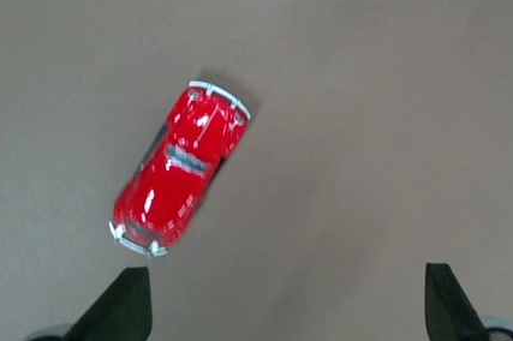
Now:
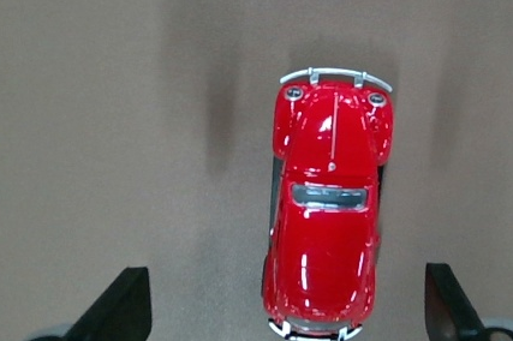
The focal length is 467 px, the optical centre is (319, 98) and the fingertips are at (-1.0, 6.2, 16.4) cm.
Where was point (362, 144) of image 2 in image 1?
[218, 140]
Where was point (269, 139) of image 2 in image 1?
[166, 113]
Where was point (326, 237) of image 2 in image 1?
[173, 184]
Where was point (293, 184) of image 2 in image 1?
[169, 144]
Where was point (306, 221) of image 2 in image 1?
[166, 170]
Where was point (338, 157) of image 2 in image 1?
[201, 141]
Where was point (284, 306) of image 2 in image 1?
[127, 214]
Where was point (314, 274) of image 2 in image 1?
[154, 203]
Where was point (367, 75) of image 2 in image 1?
[239, 103]
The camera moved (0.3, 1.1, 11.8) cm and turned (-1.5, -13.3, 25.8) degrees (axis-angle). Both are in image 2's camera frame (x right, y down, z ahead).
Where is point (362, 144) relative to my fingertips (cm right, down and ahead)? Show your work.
Match in image 1: (218, 140)
Lens distortion: small
Without the rotation = (218, 140) rotated by (1.5, 13.3, -25.8) degrees = (349, 143)
Shift in x = 349 - 362 = -13 px
Pixels from centre = 349 - 319 = 30 px
Depth = (focal length · move right - pixels from centre · move ahead) / shift = (467 · 0.3 - 30 · 11.8) / (-13) = (140.1 - 354) / (-13) = -213.9 / (-13) = 16.5 cm
Right of the camera = (x - centre x) · depth / focal length = (362 - 319) · 16.5 / 467 = 1.5 cm
Down from the camera = (y - centre y) · depth / focal length = (144 - 98) · 16.5 / 467 = 1.6 cm
Offset = (right, down, depth) - fingertips = (1.5, 1.6, 16.5) - (-1.0, 6.2, 16.4) = (2.5, -4.6, 0.1) cm
Would closing now pinch that exact spot? no
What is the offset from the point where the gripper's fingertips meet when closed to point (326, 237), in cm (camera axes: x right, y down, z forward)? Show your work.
Match in image 1: (173, 184)
Lens distortion: small
Without the rotation = (173, 184) rotated by (1.5, 13.3, -25.8) degrees = (329, 198)
Shift in y = 198 - 237 = -39 px
Pixels from centre = 198 - 98 = 100 px
Depth = (focal length · move down - pixels from centre · move ahead) / shift = (467 · 1.1 - 100 · 11.8) / (-39) = (513.7 - 1180) / (-39) = -666.3 / (-39) = 17.1 cm
Right of the camera = (x - centre x) · depth / focal length = (326 - 319) · 17.1 / 467 = 0.3 cm
Down from the camera = (y - centre y) · depth / focal length = (237 - 98) · 17.1 / 467 = 5.1 cm
Offset = (right, down, depth) - fingertips = (0.3, 5.1, 17.1) - (-1.0, 6.2, 16.4) = (1.3, -1.1, 0.7) cm
Would closing now pinch that exact spot? maybe
